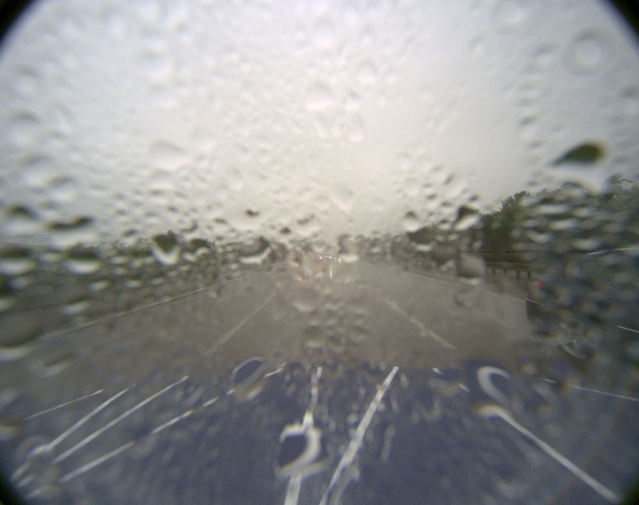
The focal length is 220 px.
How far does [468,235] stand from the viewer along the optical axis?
153 ft

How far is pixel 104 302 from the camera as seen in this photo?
907 cm

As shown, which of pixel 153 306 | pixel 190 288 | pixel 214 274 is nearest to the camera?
pixel 153 306

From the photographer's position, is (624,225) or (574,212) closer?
(624,225)

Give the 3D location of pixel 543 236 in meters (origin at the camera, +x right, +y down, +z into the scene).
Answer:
(28.41, -2.38, 28.58)

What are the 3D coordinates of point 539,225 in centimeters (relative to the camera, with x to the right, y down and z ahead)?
(3178, -432, 3262)

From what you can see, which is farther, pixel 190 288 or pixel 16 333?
pixel 190 288

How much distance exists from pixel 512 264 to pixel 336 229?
3.48 meters

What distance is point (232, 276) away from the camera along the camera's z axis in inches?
724

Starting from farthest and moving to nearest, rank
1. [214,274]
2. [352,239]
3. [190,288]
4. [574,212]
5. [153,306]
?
[574,212] → [214,274] → [190,288] → [153,306] → [352,239]

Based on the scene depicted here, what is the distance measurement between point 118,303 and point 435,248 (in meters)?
60.4

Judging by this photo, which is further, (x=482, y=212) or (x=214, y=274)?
(x=482, y=212)

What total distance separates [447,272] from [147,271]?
1805cm

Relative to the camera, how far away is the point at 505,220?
36916 millimetres

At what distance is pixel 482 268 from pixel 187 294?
1067cm

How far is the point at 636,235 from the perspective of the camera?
65.9ft

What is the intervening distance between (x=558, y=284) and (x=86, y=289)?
14.3 metres

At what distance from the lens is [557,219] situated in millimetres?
27891

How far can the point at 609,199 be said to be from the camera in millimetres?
26192

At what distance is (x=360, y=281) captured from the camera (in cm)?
1232

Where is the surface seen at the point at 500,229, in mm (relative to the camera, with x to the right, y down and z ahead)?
(29537, -4181, 36836)

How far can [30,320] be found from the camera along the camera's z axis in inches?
261

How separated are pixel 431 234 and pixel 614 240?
3990cm
